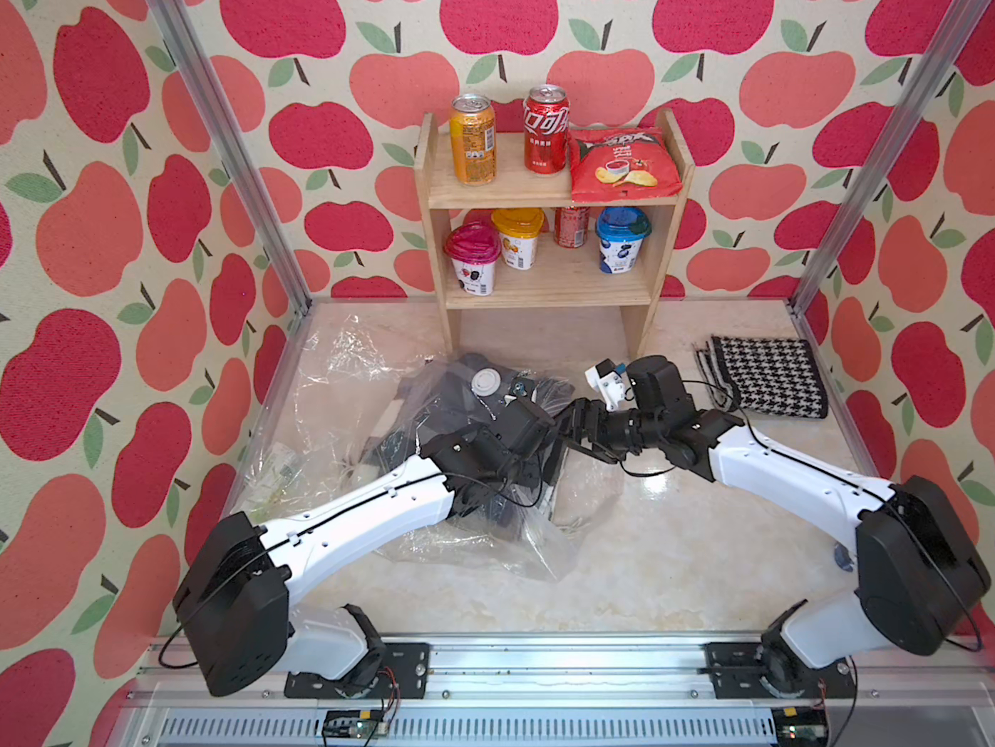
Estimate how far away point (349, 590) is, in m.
0.833
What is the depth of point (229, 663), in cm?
40.8
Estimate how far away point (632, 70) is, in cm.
88.9
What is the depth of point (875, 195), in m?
1.010
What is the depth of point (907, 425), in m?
0.919
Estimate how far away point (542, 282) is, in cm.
97.7
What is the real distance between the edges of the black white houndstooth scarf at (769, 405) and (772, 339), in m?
0.160
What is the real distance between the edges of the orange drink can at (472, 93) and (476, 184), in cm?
12.3
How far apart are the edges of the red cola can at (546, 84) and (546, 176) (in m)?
0.126
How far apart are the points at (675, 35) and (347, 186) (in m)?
0.655
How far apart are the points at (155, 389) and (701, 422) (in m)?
0.778
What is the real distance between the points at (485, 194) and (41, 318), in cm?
55.9
